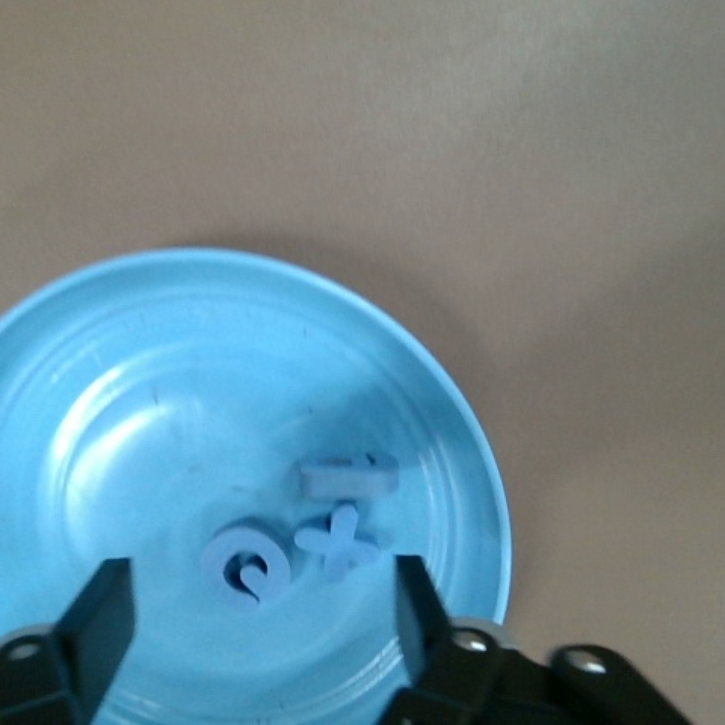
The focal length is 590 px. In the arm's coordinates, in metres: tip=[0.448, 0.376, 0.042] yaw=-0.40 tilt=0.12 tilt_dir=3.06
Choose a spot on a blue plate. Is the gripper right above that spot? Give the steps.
Blue plate: pixel (43, 438)
Going straight down, the gripper lands at: (281, 516)
Offset right in the picture ≈ -0.084 m
Offset up in the picture ≈ 0.027 m
Picture right, in the arm's axes = (cos(yaw), sin(yaw)) = (cos(-0.40), sin(-0.40)) = (0.921, -0.389)
Picture up, in the arm's axes = (-sin(yaw), cos(yaw)) = (0.389, 0.921)
Move = offset right * picture right + offset up * picture up = -0.084 * (0.921, -0.389) + 0.027 * (0.389, 0.921) = (-0.067, 0.058) m
New position = tip + move = (0.448, 0.376) + (-0.067, 0.058) = (0.381, 0.434) m
Distance to move = sqrt((-0.067)^2 + 0.058^2) = 0.089 m
Lined up (within 0.02 m)? 0.089 >= 0.02, so no
